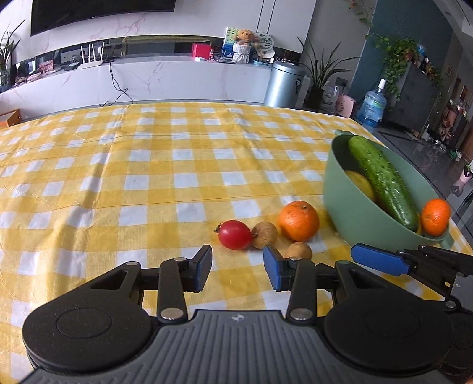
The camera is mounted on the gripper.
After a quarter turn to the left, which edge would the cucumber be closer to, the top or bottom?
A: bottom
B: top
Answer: B
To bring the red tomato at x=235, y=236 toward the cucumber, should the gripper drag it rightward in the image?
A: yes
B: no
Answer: A
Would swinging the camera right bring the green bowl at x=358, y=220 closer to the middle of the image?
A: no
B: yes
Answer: B
